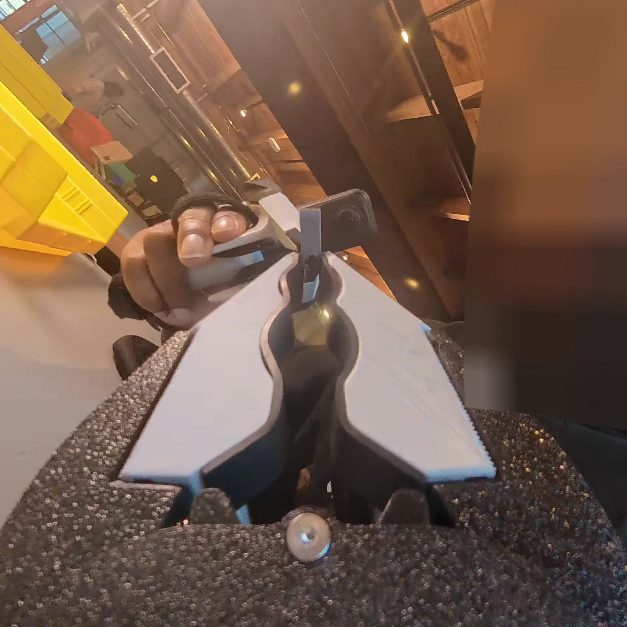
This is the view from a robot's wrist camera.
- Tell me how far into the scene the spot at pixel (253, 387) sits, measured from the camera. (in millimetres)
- Approx. 81 millimetres
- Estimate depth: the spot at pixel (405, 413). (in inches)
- Approx. 3.0 inches
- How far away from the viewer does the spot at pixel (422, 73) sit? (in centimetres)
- Approx. 281.7 centimetres
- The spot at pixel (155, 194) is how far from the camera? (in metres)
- Approx. 4.599 metres
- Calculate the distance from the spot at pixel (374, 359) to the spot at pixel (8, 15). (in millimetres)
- Approx. 5842 millimetres
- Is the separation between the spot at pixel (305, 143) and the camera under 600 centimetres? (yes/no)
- Yes
